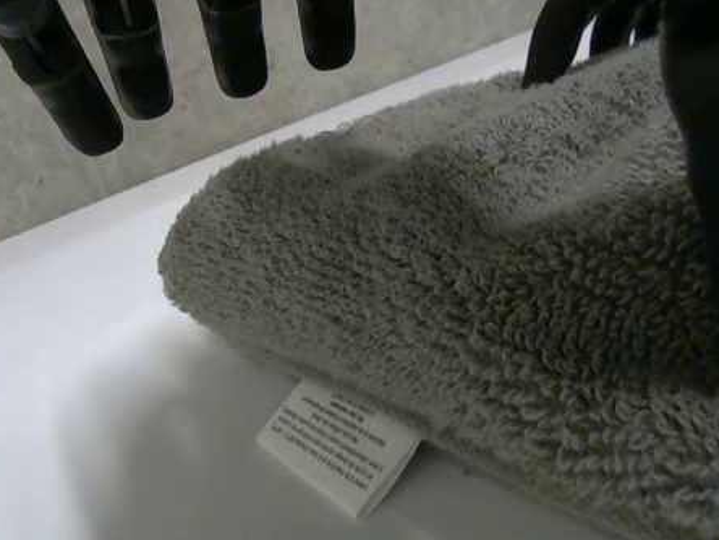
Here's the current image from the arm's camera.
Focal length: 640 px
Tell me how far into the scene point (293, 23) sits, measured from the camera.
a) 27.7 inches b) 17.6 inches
a
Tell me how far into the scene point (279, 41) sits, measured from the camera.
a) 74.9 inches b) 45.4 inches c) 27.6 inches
c
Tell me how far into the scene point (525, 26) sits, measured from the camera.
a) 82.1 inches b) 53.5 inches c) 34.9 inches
c
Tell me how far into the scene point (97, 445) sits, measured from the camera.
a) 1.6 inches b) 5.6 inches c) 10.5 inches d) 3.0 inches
c
